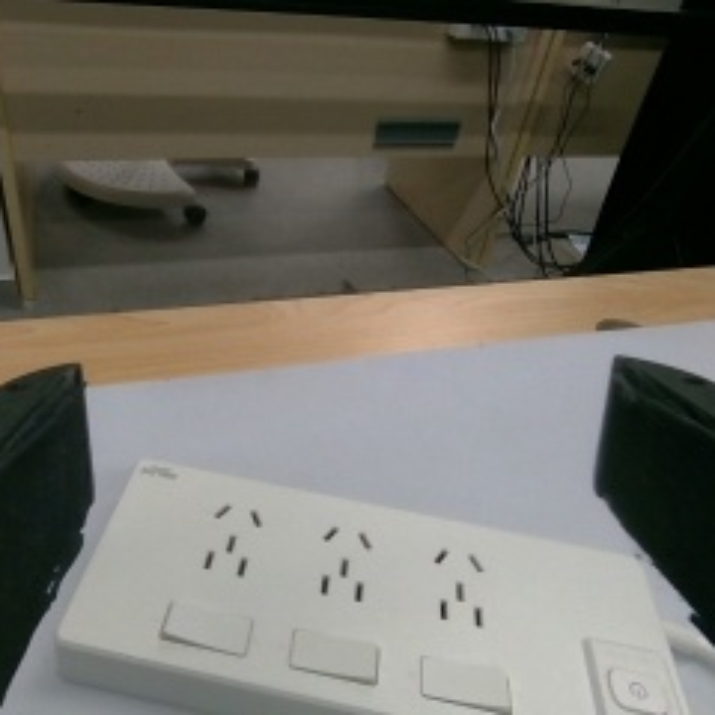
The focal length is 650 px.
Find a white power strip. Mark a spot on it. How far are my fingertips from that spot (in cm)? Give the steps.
Where the fingertips would meet: pixel (332, 400), depth ~ 11.4 cm
White power strip: pixel (361, 606), depth ~ 23.3 cm
Ahead = object depth - fingertip depth = 23.3 - 11.4 = 11.9 cm
Right of the fingertips ~ 2.1 cm
Down from the fingertips ~ 8.2 cm
Distance = sqrt(ahead**2 + right**2 + down**2) = sqrt(11.9**2 + 2.1**2 + 8.2**2) = 14.6 cm
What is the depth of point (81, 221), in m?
1.772
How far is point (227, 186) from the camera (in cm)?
204.4
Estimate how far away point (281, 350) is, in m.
0.424
